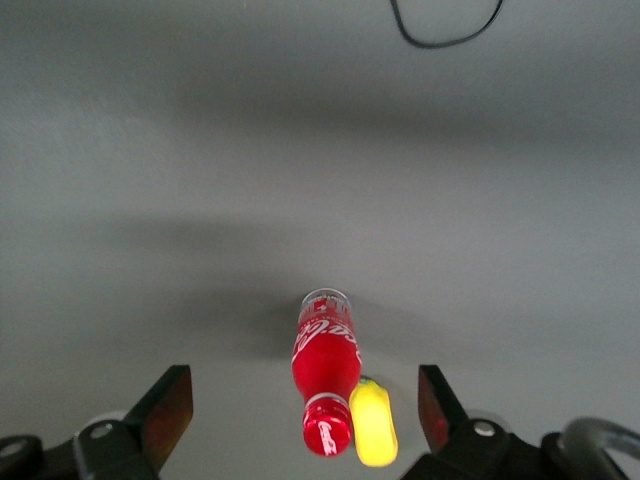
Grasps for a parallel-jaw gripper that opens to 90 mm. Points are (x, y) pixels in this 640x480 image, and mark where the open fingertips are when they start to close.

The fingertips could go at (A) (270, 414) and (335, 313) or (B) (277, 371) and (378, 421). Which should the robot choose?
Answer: B

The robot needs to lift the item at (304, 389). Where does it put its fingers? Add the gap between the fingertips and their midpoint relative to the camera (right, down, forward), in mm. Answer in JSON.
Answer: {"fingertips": [[285, 389], [368, 387]], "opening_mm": 49, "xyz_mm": [1, 88, 227]}

